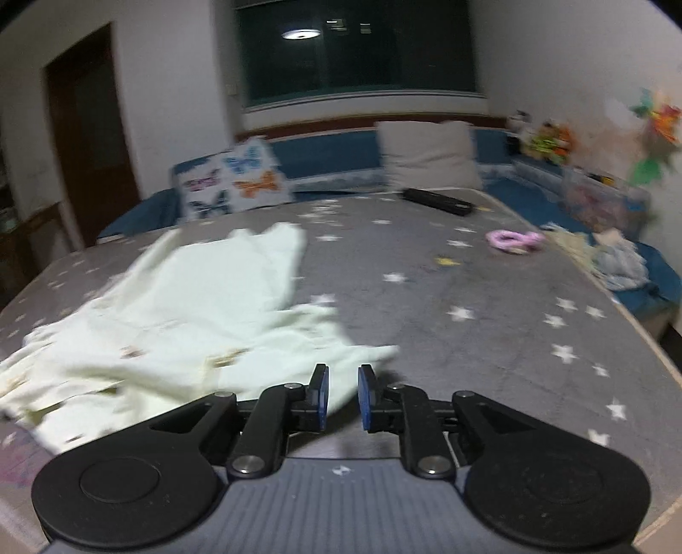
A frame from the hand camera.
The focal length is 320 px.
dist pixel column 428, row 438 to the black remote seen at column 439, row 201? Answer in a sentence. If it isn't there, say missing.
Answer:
A straight line from pixel column 428, row 438 to the black remote seen at column 439, row 201 would be 1.8 feet long.
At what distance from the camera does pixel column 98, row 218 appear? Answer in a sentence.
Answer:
Along the camera's viewing axis, pixel column 98, row 218 is 6.7 feet out.
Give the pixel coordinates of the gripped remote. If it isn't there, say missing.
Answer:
missing
